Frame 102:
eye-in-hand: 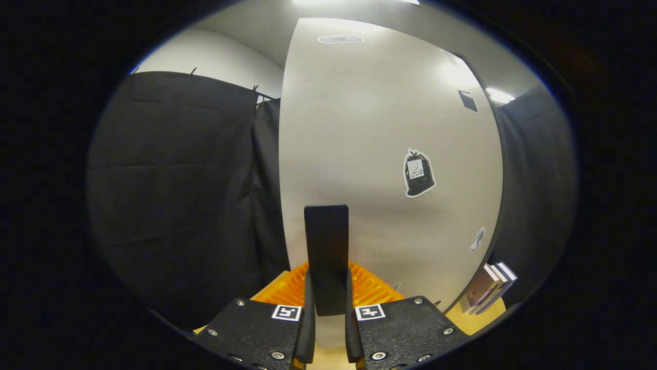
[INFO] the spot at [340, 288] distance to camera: 124 millimetres
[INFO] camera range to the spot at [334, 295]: 124 millimetres
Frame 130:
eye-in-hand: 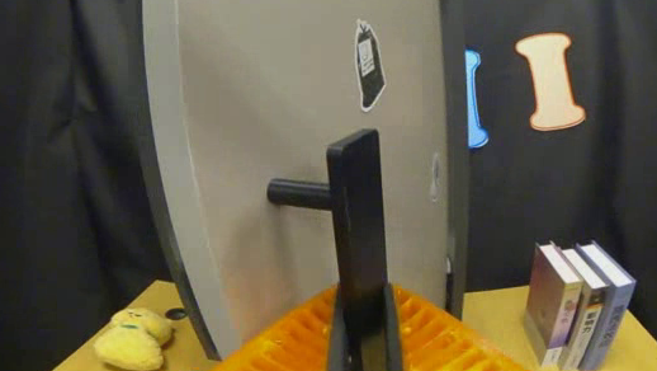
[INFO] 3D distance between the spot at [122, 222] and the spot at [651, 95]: 1582 millimetres
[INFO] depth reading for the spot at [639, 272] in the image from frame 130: 1038 millimetres
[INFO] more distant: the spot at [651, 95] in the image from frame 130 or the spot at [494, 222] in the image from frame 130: the spot at [494, 222] in the image from frame 130
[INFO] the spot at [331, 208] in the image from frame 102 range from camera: 123 millimetres
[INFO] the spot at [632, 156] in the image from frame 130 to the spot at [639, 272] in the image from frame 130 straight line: 437 millimetres
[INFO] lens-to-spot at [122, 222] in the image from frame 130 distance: 1047 millimetres
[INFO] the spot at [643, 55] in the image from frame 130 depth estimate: 940 millimetres
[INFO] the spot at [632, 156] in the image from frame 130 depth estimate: 1047 millimetres
